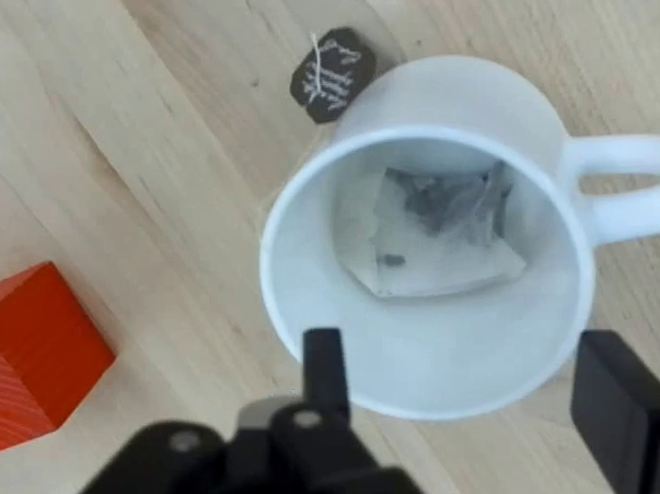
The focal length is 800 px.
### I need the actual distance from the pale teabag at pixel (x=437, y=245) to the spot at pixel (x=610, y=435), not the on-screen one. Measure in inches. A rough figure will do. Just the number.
4

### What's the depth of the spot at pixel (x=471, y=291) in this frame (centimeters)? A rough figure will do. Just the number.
24

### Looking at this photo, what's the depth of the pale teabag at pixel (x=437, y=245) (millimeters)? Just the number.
246

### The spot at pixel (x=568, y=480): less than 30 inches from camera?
yes

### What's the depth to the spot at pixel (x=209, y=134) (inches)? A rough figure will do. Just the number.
11

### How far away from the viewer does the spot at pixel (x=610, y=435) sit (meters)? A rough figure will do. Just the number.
0.15

